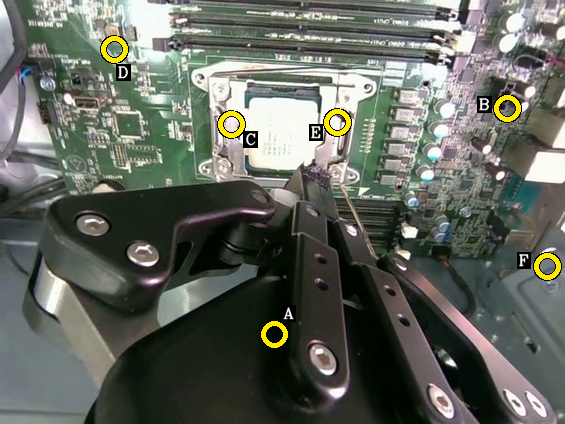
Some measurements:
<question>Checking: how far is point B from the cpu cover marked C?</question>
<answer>In the real scene, point B and the cpu cover marked C are separated by 6.3 inches, point to point.</answer>
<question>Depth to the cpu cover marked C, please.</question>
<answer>The estimated depth of the cpu cover marked C from the camera is 7.9 inches.</answer>
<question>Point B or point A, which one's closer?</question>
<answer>Between point A and point B, the one closer to the camera is point A.</answer>
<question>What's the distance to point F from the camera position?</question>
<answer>The distance between the camera and point F comes out to 7.6 inches.</answer>
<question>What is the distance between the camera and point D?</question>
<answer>As far as I can tell, point D is 7.4 inches from the camera.</answer>
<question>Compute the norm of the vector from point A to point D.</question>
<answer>The vector from point A to point D has a length of 7.2 inches.</answer>
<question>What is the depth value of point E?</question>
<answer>The camera sees point E at a depth of 7.8 inches.</answer>
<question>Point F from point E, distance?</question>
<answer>Point F and point E sit about 5.6 inches from each other.</answer>
